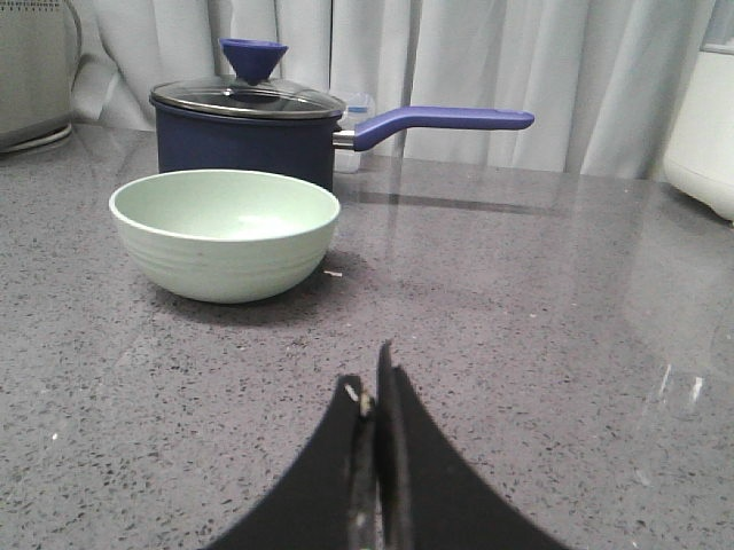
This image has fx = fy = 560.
Along the viewing direction, how far away is pixel x=538, y=363 (cm)? Just the number. 30.0
Of pixel x=240, y=186 and the white appliance at x=702, y=109, which sits deeper in the scene? white appliance at x=702, y=109
Depth estimate for pixel x=632, y=154, please. Report lengths in cm. Just the number. 71.5
From the camera, how far is pixel x=176, y=327 (cm)? Just the number. 30.9
how about pixel x=18, y=22, is it farther than 100 centimeters from the camera
True or false? false
Kindly provide the distance between pixel x=92, y=207 and the white appliance at x=702, y=109. Report lengths in cm. Just the number. 59.5
